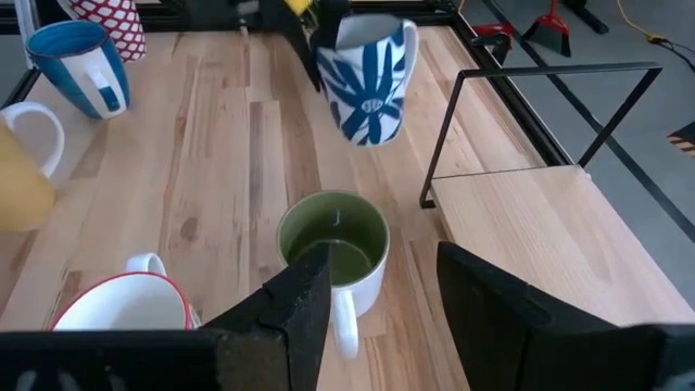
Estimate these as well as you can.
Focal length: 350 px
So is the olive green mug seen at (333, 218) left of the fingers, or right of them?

Left

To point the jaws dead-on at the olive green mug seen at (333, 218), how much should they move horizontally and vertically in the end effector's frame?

Left by 30 mm / down by 87 mm

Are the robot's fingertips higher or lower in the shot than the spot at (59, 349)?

Higher

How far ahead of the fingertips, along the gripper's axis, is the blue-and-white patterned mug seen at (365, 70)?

223 mm

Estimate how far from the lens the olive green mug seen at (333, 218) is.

349 mm

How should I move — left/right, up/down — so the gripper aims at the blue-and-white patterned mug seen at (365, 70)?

Left by 1 mm / up by 52 mm

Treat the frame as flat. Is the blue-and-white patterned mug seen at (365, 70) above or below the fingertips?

Above

